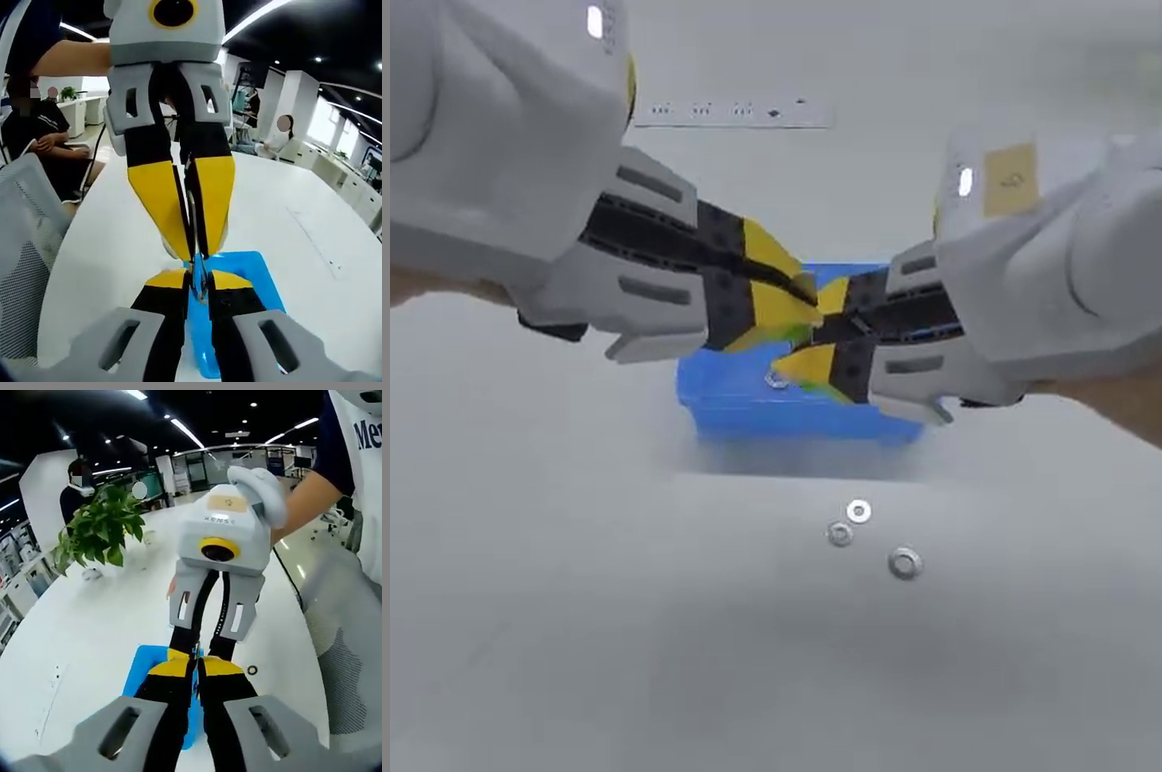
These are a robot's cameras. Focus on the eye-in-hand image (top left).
The estimated depth of the point at 255,121 from the camera is 2.4 m.
The estimated depth of the point at 141,68 from the camera is 0.1 m.
The estimated depth of the point at 226,75 from the camera is 3.5 m.
The estimated depth of the point at 329,116 from the camera is 3.4 m.
The estimated depth of the point at 313,129 from the camera is 3.6 m.
